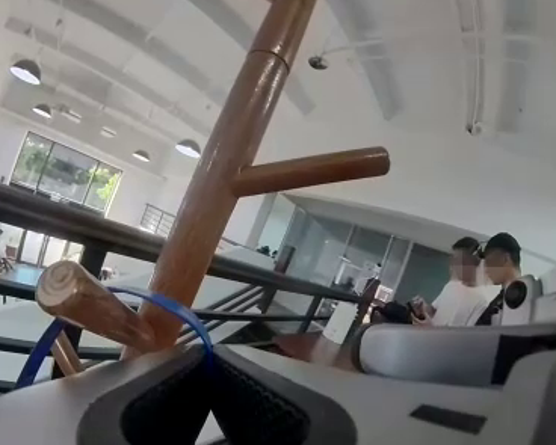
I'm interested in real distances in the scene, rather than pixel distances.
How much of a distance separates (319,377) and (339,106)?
4207 mm

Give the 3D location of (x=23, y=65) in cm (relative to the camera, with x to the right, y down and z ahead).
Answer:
(-318.8, -229.6, 146.6)

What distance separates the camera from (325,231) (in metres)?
5.553

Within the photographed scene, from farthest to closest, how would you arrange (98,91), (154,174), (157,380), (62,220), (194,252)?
(154,174) → (98,91) → (62,220) → (194,252) → (157,380)

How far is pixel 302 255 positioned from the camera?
18.703 ft

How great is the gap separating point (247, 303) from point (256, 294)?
195 mm

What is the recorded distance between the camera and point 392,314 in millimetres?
2503

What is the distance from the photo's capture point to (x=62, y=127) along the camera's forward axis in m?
3.827

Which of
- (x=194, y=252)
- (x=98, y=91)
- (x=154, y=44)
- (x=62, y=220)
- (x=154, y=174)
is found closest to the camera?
(x=194, y=252)

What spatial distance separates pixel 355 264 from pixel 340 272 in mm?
370

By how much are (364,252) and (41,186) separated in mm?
7976

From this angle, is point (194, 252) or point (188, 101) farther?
point (188, 101)

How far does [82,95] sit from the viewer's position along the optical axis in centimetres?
380.8

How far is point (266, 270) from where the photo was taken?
1015 mm

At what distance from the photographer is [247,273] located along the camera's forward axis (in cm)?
89.2

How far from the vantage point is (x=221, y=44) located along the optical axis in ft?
9.723

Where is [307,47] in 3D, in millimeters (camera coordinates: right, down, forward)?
(515, -2308, 2722)

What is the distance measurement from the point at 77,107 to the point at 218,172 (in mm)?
6787

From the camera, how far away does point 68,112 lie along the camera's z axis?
12.183 ft

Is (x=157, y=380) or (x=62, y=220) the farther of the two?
(x=62, y=220)

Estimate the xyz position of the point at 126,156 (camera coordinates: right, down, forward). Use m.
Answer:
(-4.046, -1.926, 5.188)

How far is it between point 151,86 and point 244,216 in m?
3.457

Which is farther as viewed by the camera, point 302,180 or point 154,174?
point 154,174
